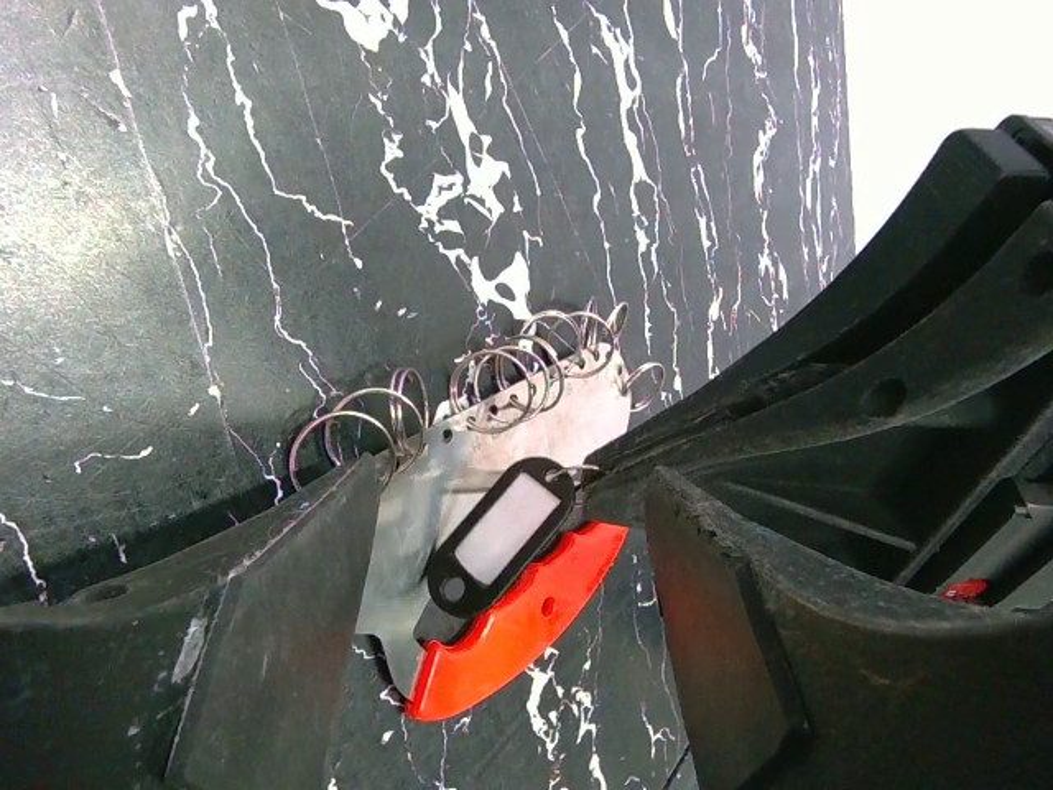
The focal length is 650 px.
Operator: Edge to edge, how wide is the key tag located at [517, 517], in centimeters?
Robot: about 2.1 cm
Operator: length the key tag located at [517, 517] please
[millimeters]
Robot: about 50 mm
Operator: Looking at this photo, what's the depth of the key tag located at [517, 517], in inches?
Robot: about 6.8 in
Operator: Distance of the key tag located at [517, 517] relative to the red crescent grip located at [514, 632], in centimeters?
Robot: about 4.6 cm
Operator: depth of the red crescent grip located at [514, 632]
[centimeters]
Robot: about 19.6 cm
